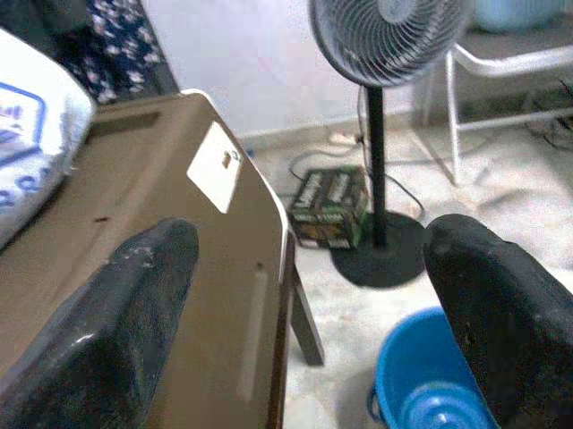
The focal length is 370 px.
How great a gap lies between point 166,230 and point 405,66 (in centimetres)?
61.6

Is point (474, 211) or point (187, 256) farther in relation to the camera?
point (474, 211)

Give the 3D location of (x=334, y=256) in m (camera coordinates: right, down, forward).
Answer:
(0.130, 0.118, 1.036)

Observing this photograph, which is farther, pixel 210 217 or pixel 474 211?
pixel 474 211

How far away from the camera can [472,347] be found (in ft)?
0.260

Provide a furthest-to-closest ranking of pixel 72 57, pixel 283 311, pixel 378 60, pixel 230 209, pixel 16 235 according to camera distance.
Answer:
1. pixel 72 57
2. pixel 378 60
3. pixel 283 311
4. pixel 230 209
5. pixel 16 235

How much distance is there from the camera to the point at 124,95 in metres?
0.944

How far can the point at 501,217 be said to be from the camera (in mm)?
1043

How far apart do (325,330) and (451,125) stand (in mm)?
736

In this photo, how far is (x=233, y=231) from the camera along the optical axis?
33.0 centimetres

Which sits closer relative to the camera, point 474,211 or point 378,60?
point 378,60

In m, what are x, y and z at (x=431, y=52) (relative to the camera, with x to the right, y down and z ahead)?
(0.236, -0.270, 0.595)

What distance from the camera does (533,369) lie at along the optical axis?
0.061 m

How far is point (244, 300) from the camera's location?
0.315 m

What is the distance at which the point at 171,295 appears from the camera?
8.2cm

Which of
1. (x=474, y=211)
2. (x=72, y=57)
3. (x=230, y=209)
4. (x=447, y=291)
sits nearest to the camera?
(x=447, y=291)

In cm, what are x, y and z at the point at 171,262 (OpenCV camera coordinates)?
(-2.6, 1.0, 8.2)

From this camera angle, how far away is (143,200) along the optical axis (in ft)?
0.786

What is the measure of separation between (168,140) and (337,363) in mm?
718

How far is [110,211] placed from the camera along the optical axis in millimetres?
230

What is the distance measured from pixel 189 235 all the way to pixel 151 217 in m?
0.158

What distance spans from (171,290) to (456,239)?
0.219 feet

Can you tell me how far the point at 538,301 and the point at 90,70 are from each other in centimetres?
102.4
